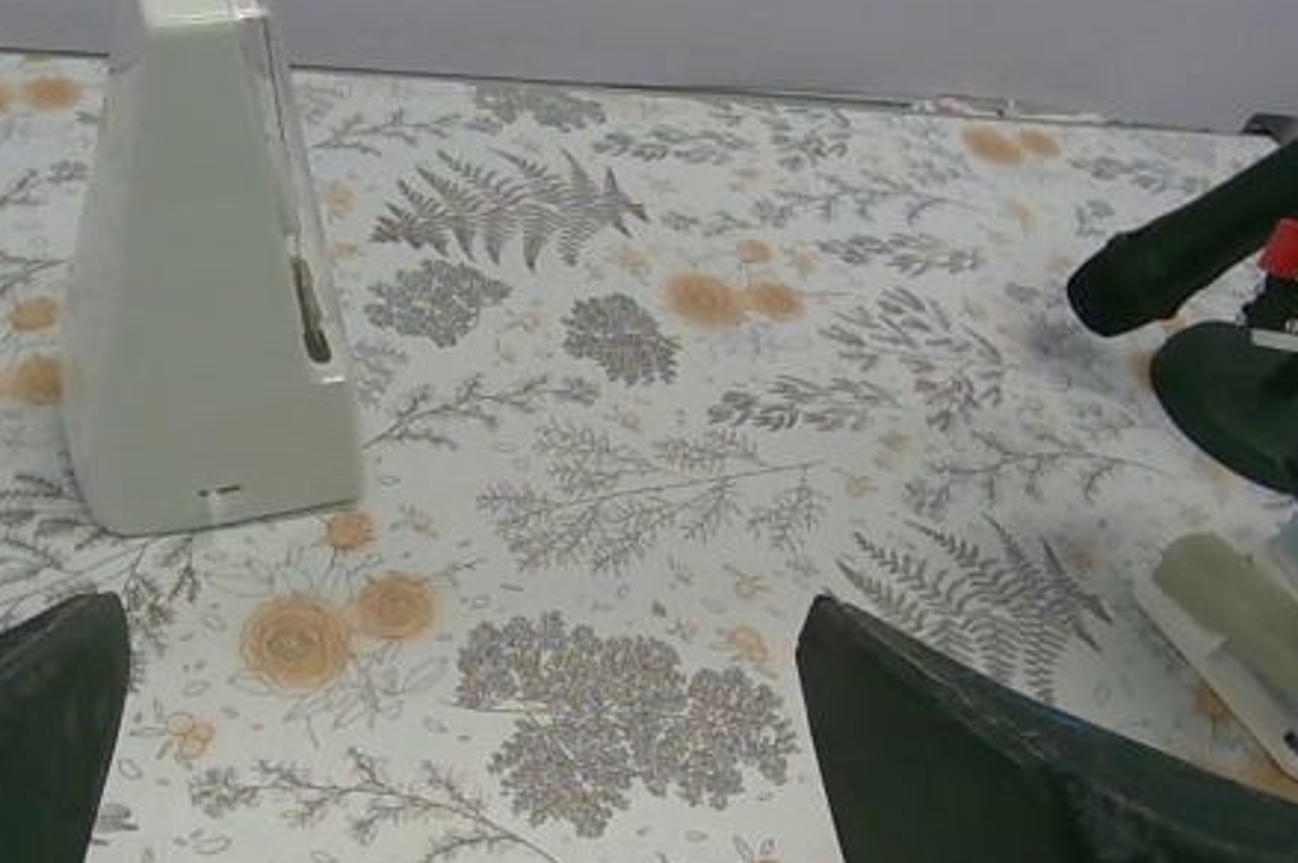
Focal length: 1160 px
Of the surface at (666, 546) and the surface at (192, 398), the surface at (666, 546) is lower.
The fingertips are 0.248 m off the table.
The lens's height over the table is 0.374 m.
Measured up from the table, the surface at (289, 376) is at 0.073 m.
